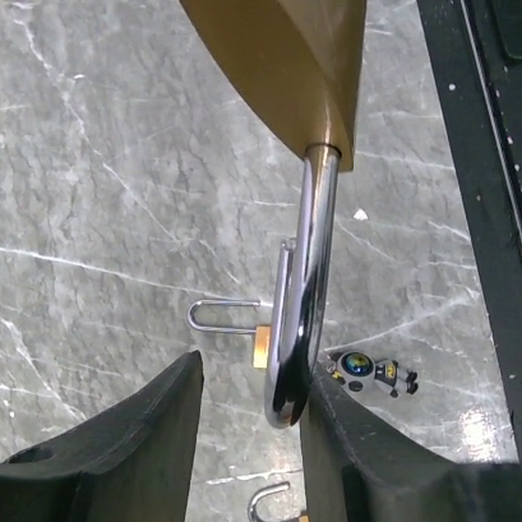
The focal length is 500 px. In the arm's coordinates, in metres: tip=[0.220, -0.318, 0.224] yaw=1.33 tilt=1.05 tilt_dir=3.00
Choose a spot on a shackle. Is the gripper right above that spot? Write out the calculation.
Shackle: at (304, 306)
Going straight down, the gripper lands at: (313, 382)
Gap right in the image ≈ 0.021 m
Gap up in the image ≈ 0.011 m
Image right, in the arm's axes = (cos(yaw), sin(yaw)) = (cos(1.33), sin(1.33)) = (0.238, 0.971)
Image up, in the arm's axes = (-sin(yaw), cos(yaw)) = (-0.971, 0.238)
Move = gap right × image right + gap up × image up = 0.021 × (0.238, 0.971) + 0.011 × (-0.971, 0.238) = (-0.006, 0.023) m
Goal = tip + move = (0.220, -0.318) + (-0.006, 0.023) = (0.214, -0.295) m
Length of the move = √((-0.006)² + 0.023²) = 0.024 m
Lined up (within 0.02 m)? 0.024 ≥ 0.02, so no
